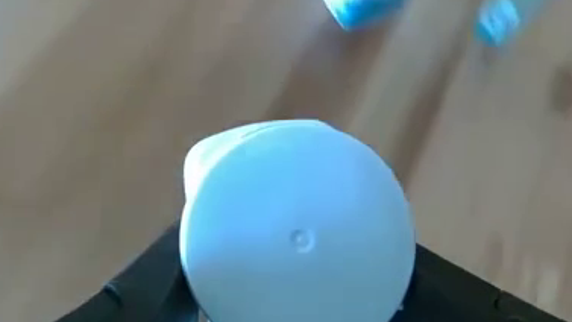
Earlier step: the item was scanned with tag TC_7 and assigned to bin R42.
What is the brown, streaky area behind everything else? A wood-look surface
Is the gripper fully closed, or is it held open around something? It is held open around a round white object between its jaws.
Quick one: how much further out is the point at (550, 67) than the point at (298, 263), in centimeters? 23.5 cm.
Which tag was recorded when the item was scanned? The tag recorded was TC_7.
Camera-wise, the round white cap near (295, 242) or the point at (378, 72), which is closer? The round white cap near (295, 242).
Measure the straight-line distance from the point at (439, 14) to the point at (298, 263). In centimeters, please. 28.0 cm.
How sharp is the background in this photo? The background is blurry, with the surface and the blue items on it out of focus.
